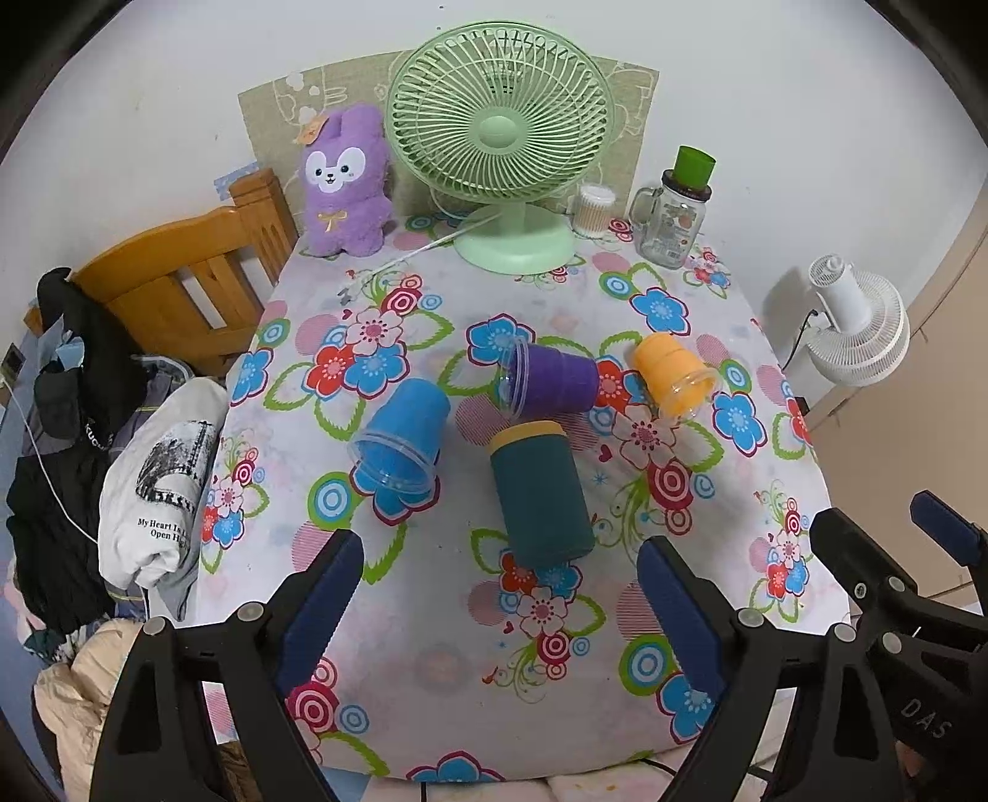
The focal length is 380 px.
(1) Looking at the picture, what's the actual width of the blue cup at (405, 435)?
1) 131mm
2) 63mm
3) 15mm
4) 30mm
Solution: 2)
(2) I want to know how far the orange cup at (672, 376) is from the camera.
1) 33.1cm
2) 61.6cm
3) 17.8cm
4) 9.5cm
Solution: 1)
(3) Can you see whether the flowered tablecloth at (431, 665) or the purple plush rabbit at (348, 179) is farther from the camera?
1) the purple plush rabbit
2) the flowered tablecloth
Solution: 1)
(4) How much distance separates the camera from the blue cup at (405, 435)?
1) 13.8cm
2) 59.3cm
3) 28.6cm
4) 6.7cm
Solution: 3)
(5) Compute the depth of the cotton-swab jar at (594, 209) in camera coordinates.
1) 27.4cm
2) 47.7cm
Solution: 2)
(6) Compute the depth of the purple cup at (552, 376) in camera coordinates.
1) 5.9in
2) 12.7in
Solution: 2)
